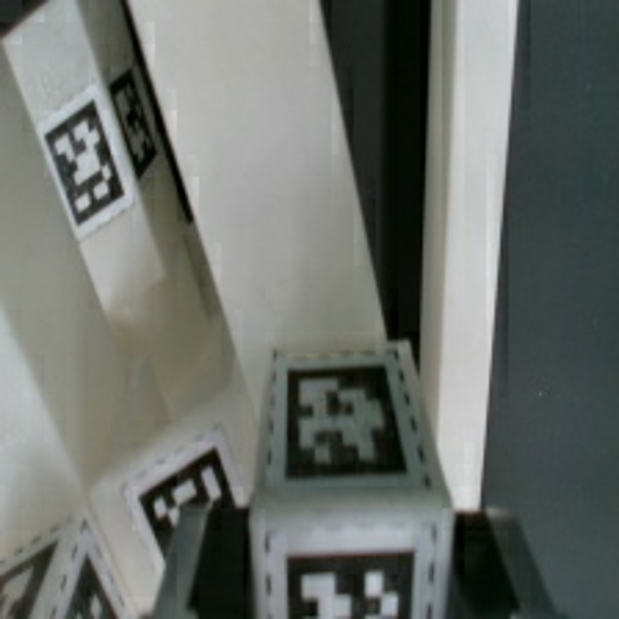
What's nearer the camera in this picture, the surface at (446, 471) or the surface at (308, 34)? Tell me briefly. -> The closer one is the surface at (308, 34).
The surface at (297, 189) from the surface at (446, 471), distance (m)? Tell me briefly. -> 0.13 metres or so.
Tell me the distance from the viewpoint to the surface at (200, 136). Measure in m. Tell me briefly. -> The camera is 0.08 metres from the surface at (200, 136).
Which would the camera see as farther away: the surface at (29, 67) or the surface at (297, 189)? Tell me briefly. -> The surface at (29, 67) is farther.
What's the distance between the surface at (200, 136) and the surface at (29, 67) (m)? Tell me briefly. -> Around 0.10 metres.
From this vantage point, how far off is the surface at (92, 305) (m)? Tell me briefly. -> Approximately 0.12 metres.
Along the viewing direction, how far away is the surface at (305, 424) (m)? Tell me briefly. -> Around 0.07 metres.
